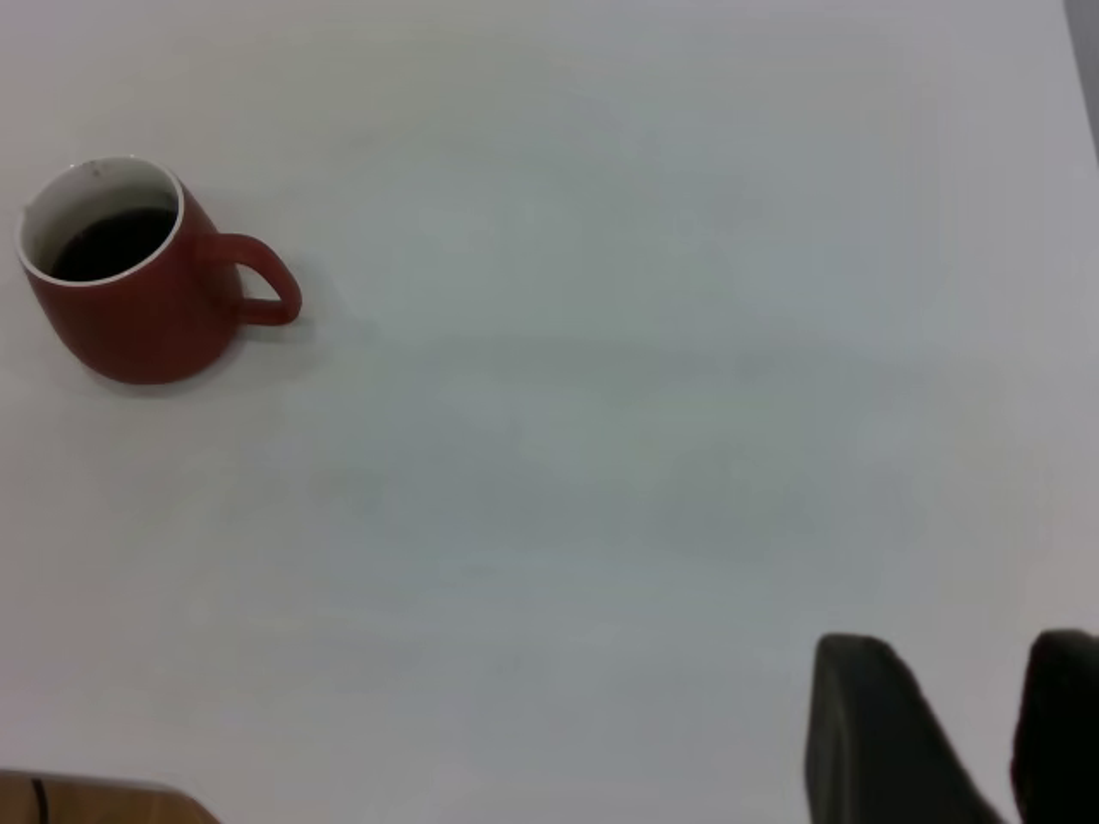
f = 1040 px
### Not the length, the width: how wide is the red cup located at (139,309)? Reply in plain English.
In reality, the red cup located at (139,309) is 3.6 in wide.

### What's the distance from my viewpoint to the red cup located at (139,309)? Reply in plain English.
The red cup located at (139,309) lies at roughly 20.3 in from the camera.

